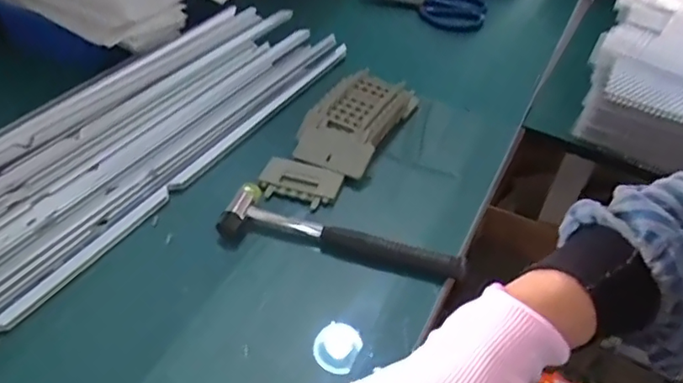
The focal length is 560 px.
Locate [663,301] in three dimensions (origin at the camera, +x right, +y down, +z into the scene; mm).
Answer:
(151, 51, 264)

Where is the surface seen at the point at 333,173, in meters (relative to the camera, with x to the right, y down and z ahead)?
(-0.009, -0.020, 0.618)

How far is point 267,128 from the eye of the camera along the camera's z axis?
668 mm

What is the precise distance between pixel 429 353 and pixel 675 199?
146 mm

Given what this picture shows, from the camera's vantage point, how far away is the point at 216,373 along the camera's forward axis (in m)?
0.89

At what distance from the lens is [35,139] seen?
1.840ft

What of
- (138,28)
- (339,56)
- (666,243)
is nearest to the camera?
(666,243)

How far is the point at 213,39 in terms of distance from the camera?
2.332 ft

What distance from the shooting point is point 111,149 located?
584 millimetres

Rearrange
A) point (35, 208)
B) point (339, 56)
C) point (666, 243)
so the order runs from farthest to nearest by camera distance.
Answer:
point (339, 56)
point (35, 208)
point (666, 243)

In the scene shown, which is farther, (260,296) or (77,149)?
(260,296)

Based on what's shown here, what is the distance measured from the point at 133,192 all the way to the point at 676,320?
0.50 m

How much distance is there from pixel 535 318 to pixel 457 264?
275mm

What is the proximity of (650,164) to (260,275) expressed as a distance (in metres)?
0.55

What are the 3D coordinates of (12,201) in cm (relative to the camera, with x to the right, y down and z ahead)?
(-31.0, 0.9, 53.1)

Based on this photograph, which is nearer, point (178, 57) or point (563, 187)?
point (178, 57)

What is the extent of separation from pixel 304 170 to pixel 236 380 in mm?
438

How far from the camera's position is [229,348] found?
0.88m

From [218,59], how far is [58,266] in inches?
12.58

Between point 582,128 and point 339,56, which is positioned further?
point 339,56

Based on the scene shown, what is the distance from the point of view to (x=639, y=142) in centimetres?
63.5

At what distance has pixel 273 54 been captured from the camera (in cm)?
75.3

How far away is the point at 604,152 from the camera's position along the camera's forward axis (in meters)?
0.68
